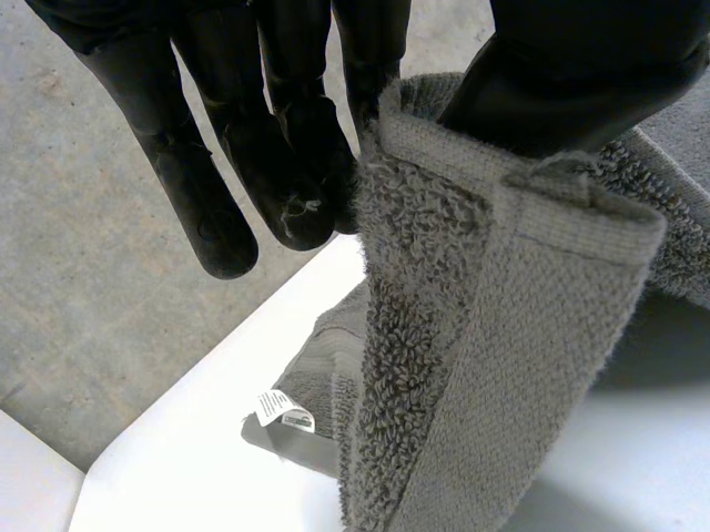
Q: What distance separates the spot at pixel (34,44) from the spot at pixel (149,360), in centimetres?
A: 43.9 cm
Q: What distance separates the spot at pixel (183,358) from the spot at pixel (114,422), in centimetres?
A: 12.4 cm
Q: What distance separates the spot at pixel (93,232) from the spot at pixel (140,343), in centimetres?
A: 16.6 cm
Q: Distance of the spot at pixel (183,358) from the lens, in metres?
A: 0.641 m
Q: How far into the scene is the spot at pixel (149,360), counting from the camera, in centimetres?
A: 62.2 cm
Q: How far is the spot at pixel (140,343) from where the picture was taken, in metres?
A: 0.617 m
